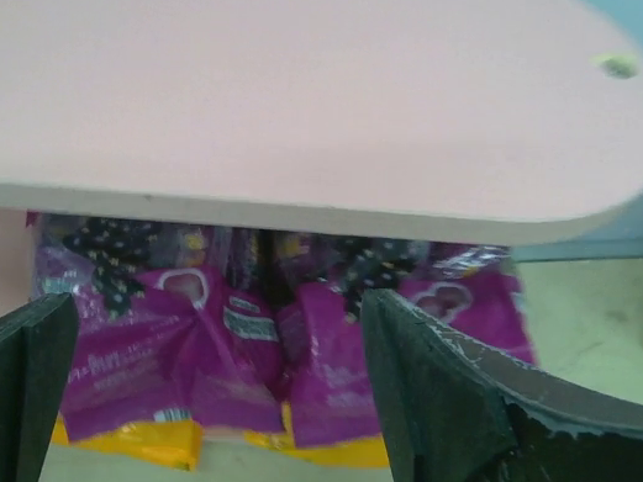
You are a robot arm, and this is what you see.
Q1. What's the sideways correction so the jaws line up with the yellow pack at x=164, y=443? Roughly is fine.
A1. About 2 in left, I think.

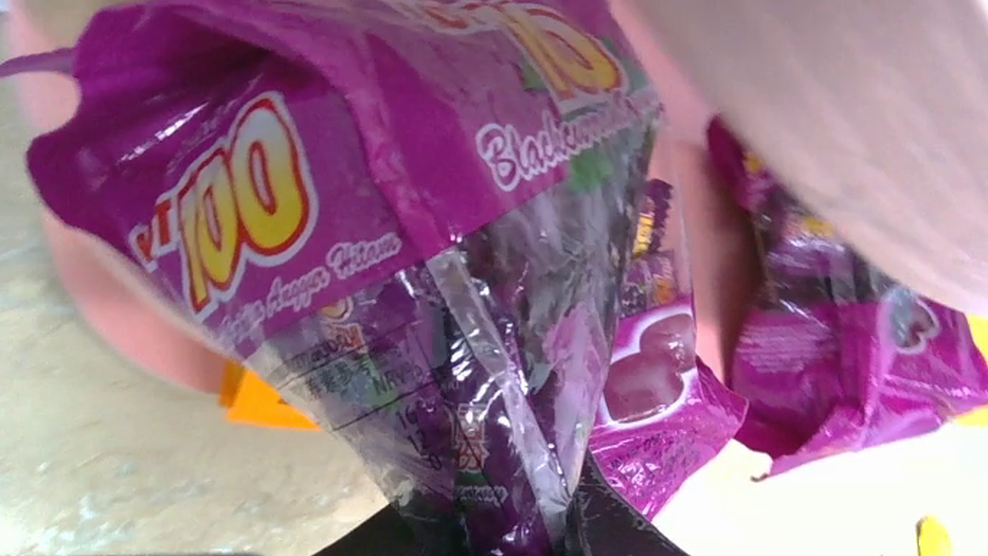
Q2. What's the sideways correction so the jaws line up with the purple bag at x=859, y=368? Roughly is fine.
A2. About 5 in right, I think.

